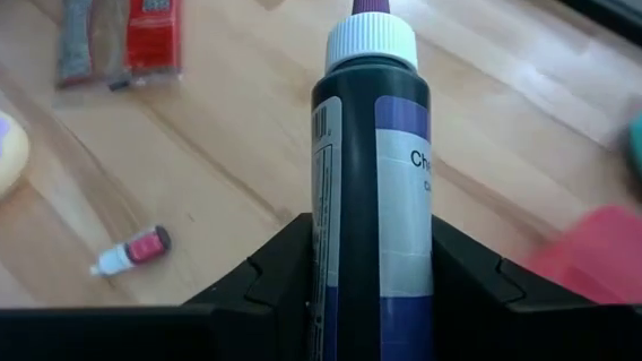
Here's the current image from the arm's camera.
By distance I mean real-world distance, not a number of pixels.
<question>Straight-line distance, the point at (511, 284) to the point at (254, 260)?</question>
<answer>about 48 millimeters</answer>
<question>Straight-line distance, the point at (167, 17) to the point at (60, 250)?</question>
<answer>about 203 millimeters</answer>
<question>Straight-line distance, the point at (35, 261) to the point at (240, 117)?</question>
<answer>about 171 millimeters</answer>
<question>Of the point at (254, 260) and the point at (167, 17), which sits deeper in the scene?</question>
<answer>the point at (167, 17)</answer>
